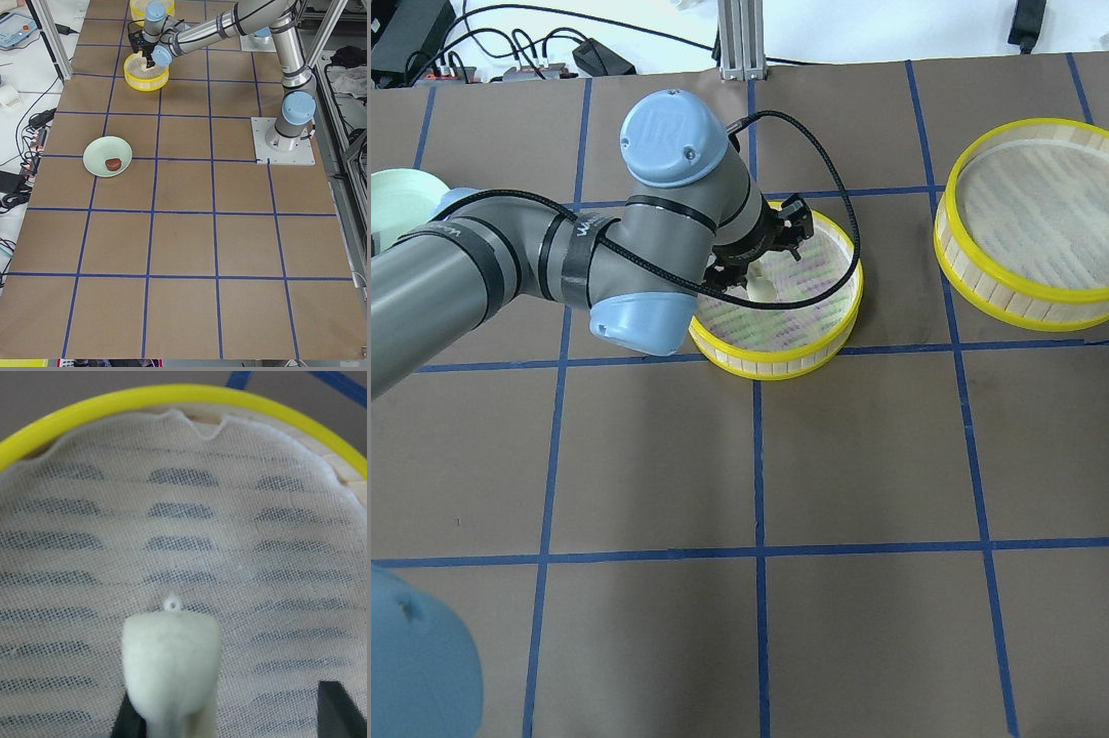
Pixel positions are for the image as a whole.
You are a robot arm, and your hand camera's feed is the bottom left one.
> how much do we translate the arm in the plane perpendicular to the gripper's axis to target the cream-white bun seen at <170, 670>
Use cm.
left 2.1 / up 2.1
